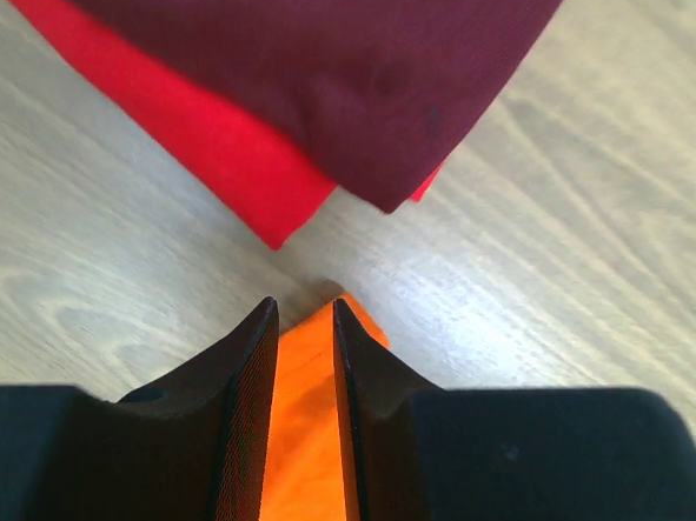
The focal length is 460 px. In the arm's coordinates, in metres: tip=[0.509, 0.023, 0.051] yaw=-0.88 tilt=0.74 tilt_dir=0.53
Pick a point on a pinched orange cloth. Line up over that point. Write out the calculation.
Pinched orange cloth: at (302, 496)
Spot straight below the gripper: (294, 288)
Gap right in the picture ~ 0.000 m
Gap up in the picture ~ -0.087 m
Picture right, in the arm's axes = (cos(yaw), sin(yaw)) = (cos(-0.88), sin(-0.88)) = (0.637, -0.771)
Picture up, in the arm's axes = (-sin(yaw), cos(yaw)) = (0.771, 0.637)
Move = gap right * picture right + gap up * picture up = 0.000 * (0.637, -0.771) + (-0.087) * (0.771, 0.637) = (-0.067, -0.055) m
Target = tip + move = (0.509, 0.023) + (-0.067, -0.055) = (0.442, -0.032) m
Distance to move = sqrt((-0.067)**2 + (-0.055)**2) = 0.087 m
Lined up before moving (within 0.02 m)? 0.087 >= 0.02, so no
